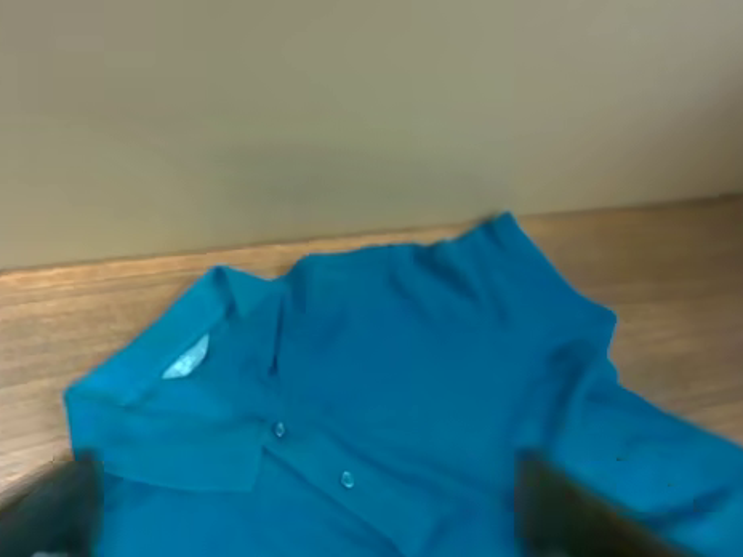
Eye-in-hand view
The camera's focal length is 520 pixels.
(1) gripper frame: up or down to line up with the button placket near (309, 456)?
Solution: Down.
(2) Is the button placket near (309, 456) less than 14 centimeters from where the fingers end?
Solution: Nope.
